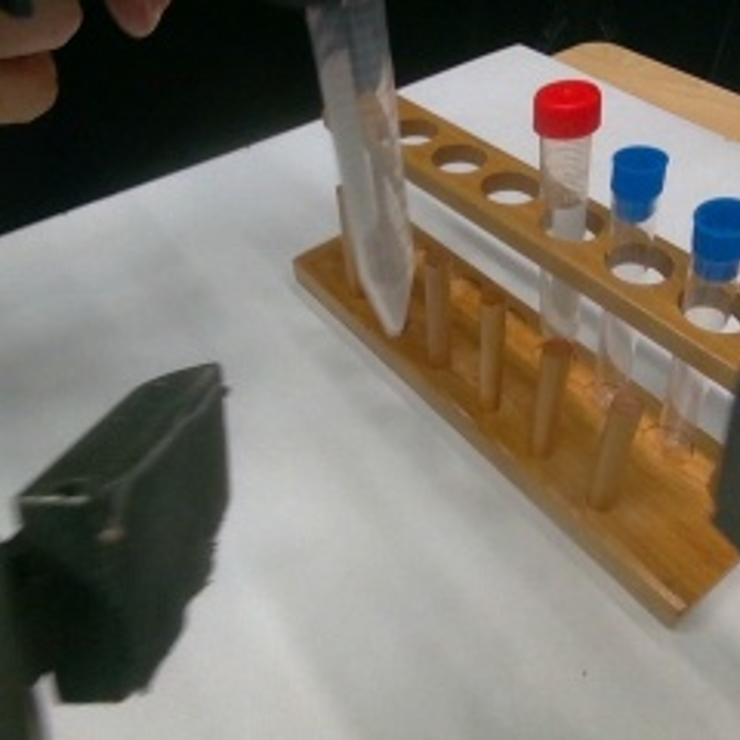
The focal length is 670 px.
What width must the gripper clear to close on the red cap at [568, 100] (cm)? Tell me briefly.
In reality, the red cap at [568, 100] is 2.0cm wide.

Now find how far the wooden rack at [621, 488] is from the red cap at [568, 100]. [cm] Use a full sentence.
In the real scene, the red cap at [568, 100] and the wooden rack at [621, 488] are separated by 13.6cm, point to point.

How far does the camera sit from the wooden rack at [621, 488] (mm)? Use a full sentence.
Seen from the camera, the wooden rack at [621, 488] lies at a depth of 246mm.

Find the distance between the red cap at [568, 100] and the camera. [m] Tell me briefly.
The depth of the red cap at [568, 100] is 0.205m.

